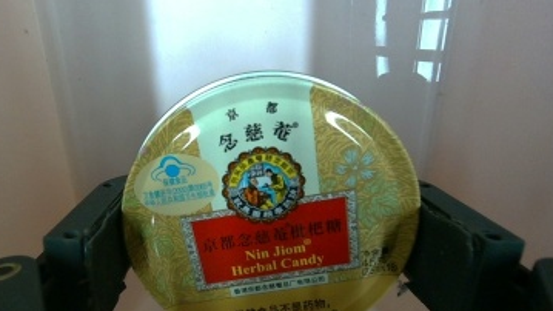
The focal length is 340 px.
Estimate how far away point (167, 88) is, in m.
0.122
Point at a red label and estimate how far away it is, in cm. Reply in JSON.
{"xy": [248, 250], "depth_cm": 7.2}
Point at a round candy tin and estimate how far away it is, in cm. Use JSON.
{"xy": [270, 200], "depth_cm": 6.9}
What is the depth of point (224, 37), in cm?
11.7
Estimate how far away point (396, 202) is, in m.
0.069
